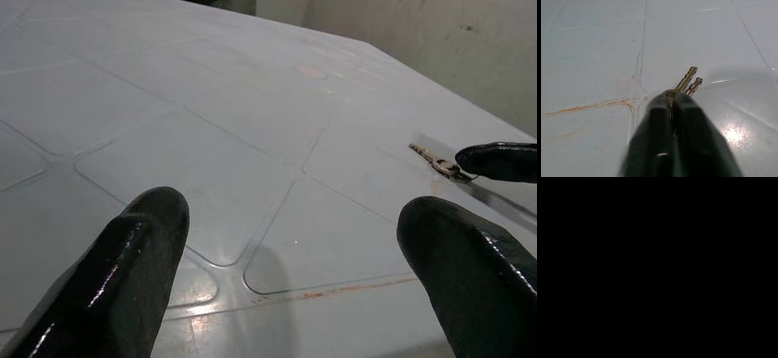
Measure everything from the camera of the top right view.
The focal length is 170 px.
From the viewpoint of this photo, the keys at (688, 80) is 13 centimeters away.
Depth-wise, point (724, 38) exceeds point (753, 137) by 6 centimeters.
The keys at (688, 80) lies at a distance from point (776, 152) of about 7 centimeters.
The segment joining point (579, 127) and point (724, 38) has a length of 15 centimeters.
Point (776, 152) has a depth from the camera of 9 centimeters.
Weighing point (579, 127) against point (628, 44) for camera distance, the nearer is point (579, 127).
